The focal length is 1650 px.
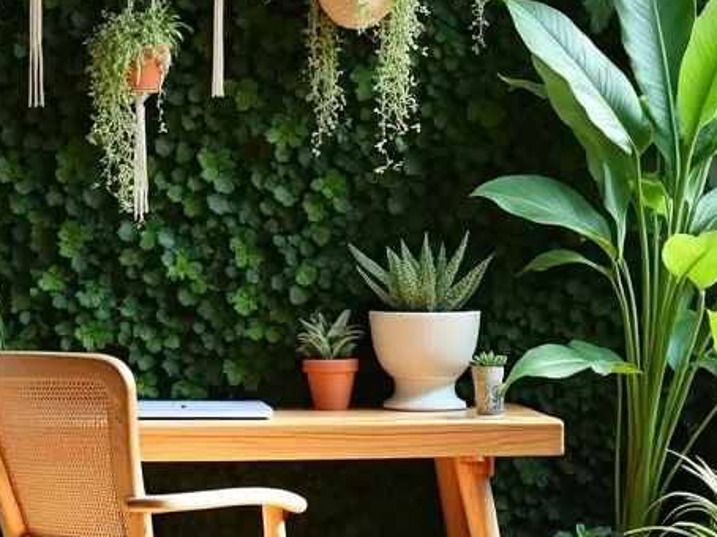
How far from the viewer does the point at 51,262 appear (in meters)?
4.36

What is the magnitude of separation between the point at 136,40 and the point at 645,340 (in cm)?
148

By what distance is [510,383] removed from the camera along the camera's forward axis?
3974 millimetres

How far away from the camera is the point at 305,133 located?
4.48 metres

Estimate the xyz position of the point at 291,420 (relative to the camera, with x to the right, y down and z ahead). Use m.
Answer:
(-0.16, 0.37, 3.95)

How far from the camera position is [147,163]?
440cm

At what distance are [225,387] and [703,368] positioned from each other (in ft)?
4.27

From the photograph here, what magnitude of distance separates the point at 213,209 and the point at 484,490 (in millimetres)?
1076

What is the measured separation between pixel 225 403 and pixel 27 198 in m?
0.80

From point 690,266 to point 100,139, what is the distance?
157 centimetres

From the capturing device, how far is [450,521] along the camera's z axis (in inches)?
170

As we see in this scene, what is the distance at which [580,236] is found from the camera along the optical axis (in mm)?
4478

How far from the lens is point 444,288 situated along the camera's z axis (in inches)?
170

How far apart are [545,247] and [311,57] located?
2.68ft

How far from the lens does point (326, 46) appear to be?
441 centimetres

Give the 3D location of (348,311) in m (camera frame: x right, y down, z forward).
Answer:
(-0.03, 0.12, 4.42)

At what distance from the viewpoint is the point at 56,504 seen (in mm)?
3257

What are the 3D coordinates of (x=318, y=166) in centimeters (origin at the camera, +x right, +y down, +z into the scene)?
(-11, -28, 447)
